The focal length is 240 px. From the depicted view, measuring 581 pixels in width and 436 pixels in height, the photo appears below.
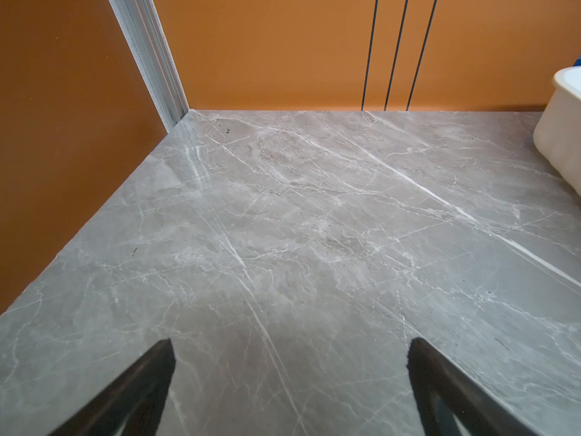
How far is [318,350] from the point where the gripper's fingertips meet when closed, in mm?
78

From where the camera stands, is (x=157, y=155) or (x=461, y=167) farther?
(x=157, y=155)

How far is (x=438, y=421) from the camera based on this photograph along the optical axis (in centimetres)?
8.2

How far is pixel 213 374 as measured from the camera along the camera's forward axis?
16.0 centimetres

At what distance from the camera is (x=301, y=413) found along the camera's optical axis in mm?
143

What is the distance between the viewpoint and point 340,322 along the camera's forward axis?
17.5cm

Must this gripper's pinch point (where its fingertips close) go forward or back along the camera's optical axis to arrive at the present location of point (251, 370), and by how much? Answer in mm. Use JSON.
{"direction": "forward", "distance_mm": 64}

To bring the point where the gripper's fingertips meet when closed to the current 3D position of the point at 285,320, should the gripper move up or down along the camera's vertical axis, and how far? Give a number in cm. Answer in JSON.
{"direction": "down", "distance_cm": 2.1}

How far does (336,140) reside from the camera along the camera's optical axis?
1.094 ft

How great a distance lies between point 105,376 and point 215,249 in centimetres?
10.9

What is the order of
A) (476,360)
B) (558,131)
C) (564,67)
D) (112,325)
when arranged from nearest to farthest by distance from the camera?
(476,360)
(112,325)
(558,131)
(564,67)

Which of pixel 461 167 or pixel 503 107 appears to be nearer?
pixel 461 167

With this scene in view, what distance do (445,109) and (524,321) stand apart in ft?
1.084

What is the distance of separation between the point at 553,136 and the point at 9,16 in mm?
532

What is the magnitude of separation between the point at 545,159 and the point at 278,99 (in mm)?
372

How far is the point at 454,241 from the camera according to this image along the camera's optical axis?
21.3cm

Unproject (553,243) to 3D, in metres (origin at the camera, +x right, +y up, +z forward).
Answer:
(0.222, -0.020, 0.204)

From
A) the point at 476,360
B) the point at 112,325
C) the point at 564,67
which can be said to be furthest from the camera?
the point at 564,67

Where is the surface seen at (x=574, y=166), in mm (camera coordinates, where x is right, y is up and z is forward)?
(269, 46, 228)

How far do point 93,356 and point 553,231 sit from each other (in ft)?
1.243

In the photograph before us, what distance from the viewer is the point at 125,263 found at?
8.79 inches

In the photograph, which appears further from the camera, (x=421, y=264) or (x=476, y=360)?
(x=421, y=264)

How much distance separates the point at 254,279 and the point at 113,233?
160 millimetres

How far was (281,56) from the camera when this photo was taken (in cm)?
38.1

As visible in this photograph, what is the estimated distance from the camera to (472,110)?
382 millimetres

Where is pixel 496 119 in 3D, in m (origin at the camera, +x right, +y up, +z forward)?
(0.292, 0.131, 0.342)

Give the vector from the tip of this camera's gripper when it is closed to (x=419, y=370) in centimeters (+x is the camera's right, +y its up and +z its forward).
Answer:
(4.7, -0.3, -0.6)
